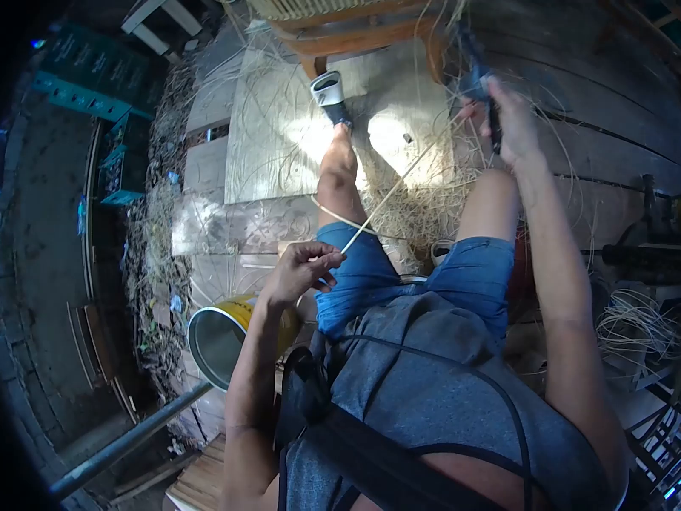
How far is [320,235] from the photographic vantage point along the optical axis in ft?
1.807

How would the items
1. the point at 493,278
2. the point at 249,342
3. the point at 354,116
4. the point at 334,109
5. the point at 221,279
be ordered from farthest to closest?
the point at 221,279
the point at 354,116
the point at 334,109
the point at 493,278
the point at 249,342

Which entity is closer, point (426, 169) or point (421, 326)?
point (421, 326)

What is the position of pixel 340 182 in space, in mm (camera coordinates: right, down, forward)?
(-2, -158, 553)

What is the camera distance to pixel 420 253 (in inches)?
34.10

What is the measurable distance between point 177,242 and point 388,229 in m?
1.035

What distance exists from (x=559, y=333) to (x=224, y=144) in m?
1.290

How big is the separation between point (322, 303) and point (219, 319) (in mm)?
505

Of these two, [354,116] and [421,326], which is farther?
[354,116]

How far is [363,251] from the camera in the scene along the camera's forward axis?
530 millimetres

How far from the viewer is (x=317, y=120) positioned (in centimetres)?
92.7

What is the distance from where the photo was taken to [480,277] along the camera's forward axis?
447 millimetres

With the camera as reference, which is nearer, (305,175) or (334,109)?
(334,109)

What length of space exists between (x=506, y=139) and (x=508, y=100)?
0.053 meters

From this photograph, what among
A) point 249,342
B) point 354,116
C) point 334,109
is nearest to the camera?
point 249,342

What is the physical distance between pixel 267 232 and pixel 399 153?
1.917 feet

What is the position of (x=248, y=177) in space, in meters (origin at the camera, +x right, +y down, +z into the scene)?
(-0.391, -0.319, 1.013)

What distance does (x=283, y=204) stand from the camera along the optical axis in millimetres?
984

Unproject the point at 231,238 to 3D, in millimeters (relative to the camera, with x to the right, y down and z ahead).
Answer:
(-472, -71, 1059)

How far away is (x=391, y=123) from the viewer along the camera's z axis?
85.9 centimetres

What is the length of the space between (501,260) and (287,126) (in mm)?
917

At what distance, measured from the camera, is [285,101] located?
95.6 centimetres

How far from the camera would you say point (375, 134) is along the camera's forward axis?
2.883ft
